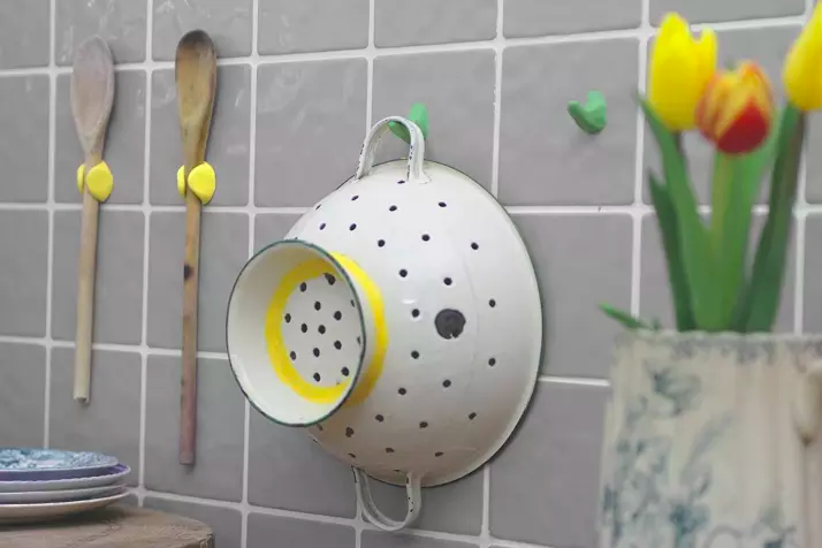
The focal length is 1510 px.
How wide is the white enamel colander from the gripper's point of view? In cm, please. A rough figure will do. Answer: ~20 cm.
How far away does the spoon handle at pixel (189, 332) sit from the point where this was shot? In cm, please. A rough figure will do. Answer: ~110 cm.
Measure the spoon handle at pixel (189, 332) for me, longest side. In cm, please. A rough figure will do. Answer: ~21 cm.
Distance of the green leaf at pixel (689, 228) from the lens? In cm, please. A rough figure will do. Answer: ~76 cm.
What's the end-to-end length of the wooden spoon at pixel (192, 151)? In cm, please. A rough figure will do. Answer: ~31 cm.
From this vantage point, how far off is the white enamel colander? In cm, please. A rough figure will do. Answer: ~92 cm.
